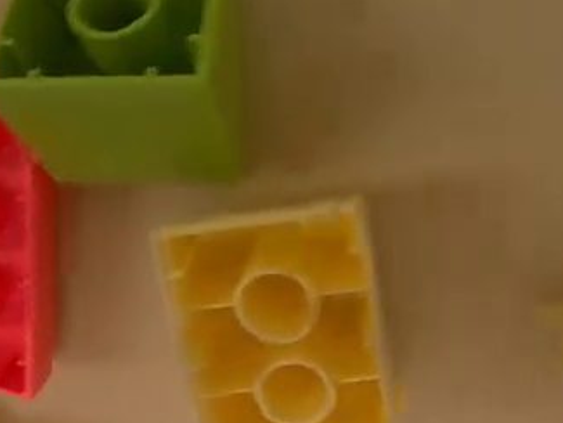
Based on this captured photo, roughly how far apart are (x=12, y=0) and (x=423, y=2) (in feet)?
0.213

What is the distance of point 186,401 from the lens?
144mm

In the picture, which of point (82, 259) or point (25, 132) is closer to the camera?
point (25, 132)

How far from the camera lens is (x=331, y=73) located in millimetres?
117

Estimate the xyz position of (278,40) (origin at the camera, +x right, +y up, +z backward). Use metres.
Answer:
(-0.001, 0.030, -0.116)

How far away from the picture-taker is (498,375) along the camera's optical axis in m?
0.133

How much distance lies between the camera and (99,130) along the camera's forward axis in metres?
0.100

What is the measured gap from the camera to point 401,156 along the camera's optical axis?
12.1 cm

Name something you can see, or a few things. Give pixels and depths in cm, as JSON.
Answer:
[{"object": "green brick", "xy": [120, 49], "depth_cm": 9.8}, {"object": "yellow brick", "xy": [276, 347], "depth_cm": 11.5}]

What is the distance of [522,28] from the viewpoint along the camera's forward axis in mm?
111

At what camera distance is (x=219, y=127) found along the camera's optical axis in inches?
3.84

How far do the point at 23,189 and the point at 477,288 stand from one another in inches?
3.41

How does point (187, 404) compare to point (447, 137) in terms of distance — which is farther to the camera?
point (187, 404)

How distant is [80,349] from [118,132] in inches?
2.41

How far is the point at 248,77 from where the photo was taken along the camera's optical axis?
0.117m

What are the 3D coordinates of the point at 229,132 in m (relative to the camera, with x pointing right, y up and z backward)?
(-0.008, 0.012, -0.103)

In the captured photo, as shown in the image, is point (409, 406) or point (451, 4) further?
point (409, 406)
